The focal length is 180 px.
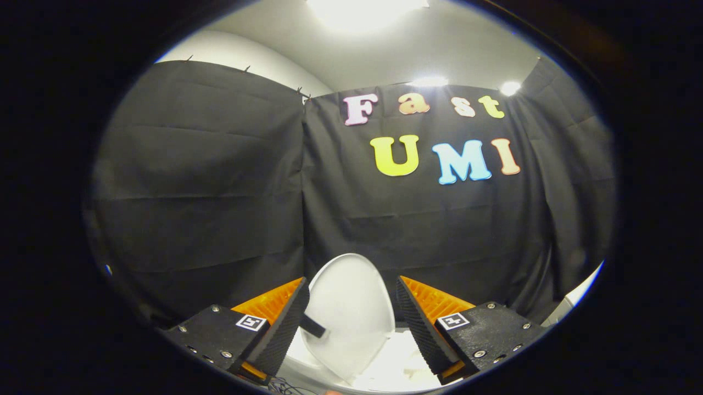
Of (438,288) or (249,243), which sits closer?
(249,243)

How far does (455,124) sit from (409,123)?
317mm

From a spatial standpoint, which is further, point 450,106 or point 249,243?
point 450,106

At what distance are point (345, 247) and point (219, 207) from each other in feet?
2.48

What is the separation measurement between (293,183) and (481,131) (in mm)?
1278

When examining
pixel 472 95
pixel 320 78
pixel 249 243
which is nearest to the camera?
pixel 249 243

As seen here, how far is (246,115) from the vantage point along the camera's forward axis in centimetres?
74.1

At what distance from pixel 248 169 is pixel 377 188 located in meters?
0.73

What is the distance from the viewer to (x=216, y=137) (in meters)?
0.58

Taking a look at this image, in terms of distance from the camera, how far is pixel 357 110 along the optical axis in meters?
1.11

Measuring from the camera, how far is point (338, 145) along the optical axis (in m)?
1.10

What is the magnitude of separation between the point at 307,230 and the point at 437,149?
979mm

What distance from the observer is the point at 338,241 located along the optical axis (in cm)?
104.7

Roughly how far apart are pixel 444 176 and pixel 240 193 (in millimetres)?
1100

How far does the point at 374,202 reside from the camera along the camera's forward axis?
1037mm

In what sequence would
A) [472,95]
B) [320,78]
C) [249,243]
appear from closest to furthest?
[249,243] < [472,95] < [320,78]

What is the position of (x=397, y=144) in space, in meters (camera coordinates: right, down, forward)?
(0.254, -0.400, 1.033)

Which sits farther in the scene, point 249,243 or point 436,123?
point 436,123

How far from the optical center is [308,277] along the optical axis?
953 mm

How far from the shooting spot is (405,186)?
100.2 cm

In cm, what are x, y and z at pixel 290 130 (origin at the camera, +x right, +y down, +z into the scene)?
(-45.3, -54.6, 106.1)

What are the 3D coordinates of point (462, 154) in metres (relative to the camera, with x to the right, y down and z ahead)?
(0.639, -0.313, 0.901)

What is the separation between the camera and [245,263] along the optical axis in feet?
2.20
